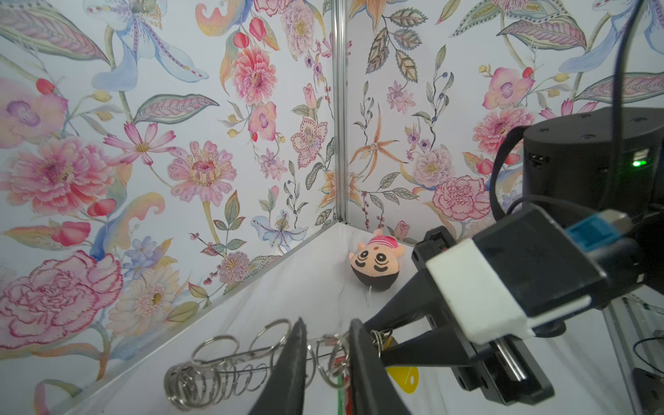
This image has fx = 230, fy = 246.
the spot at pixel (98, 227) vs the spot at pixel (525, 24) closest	the spot at pixel (98, 227)
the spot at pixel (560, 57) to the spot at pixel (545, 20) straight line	8 cm
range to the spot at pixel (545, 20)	48 cm
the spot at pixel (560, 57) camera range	48 cm
